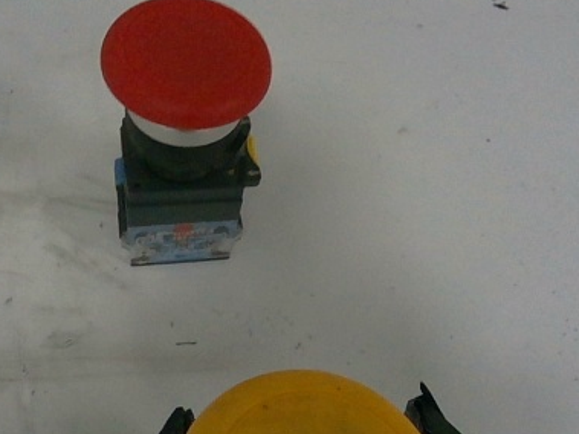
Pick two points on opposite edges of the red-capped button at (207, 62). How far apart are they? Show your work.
True size ≈ 3.7 cm
Opposite edges: (101, 62), (269, 62)
Size in the image = 269 - 101 = 168 px
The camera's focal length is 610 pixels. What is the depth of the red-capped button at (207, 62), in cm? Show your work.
Distance = focal length * true size / size in the image = 610 * 3.7 / 168 = 13.4 cm
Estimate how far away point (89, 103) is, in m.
0.219
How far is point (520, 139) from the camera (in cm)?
23.7
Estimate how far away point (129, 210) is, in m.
0.164
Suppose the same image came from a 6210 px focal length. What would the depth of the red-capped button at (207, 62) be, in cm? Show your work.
Distance = focal length * true size / size in the image = 6210 * 3.7 / 168 = 136.8 cm
